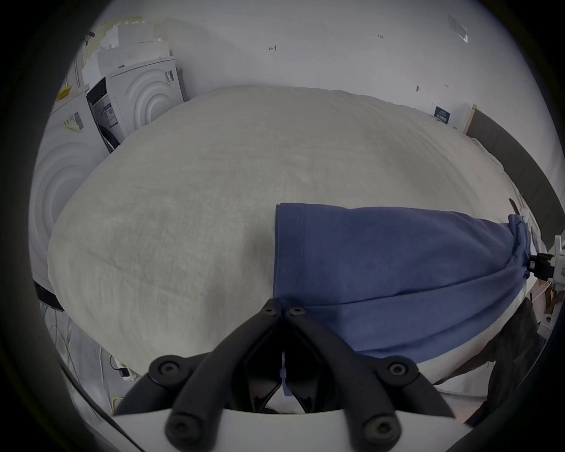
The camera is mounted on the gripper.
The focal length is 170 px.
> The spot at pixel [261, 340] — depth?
approx. 6.6 cm
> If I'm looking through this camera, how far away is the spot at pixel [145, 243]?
approx. 13.9 cm
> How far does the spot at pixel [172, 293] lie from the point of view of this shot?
approx. 11.3 cm
